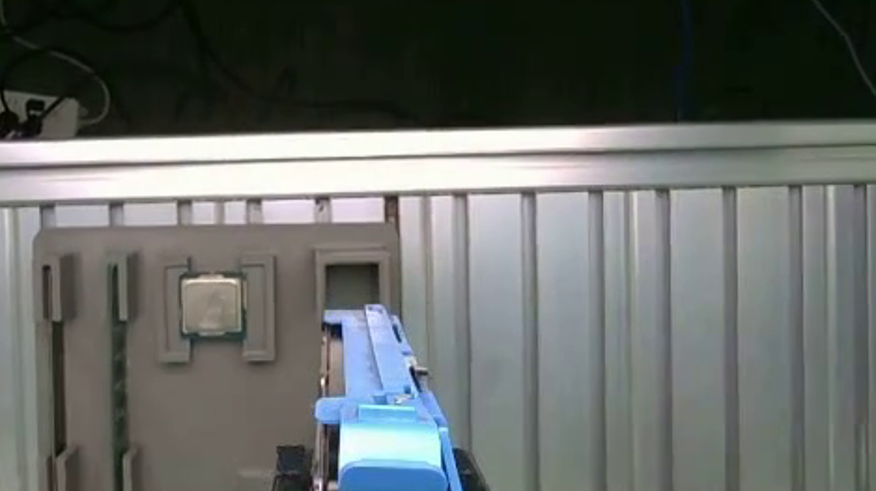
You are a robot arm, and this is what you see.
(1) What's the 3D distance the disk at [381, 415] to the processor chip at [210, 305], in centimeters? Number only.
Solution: 28.2
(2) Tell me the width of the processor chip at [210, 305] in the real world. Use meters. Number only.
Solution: 0.035
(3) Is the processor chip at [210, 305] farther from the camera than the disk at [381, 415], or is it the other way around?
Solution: processor chip
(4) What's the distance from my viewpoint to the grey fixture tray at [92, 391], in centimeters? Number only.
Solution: 41.8
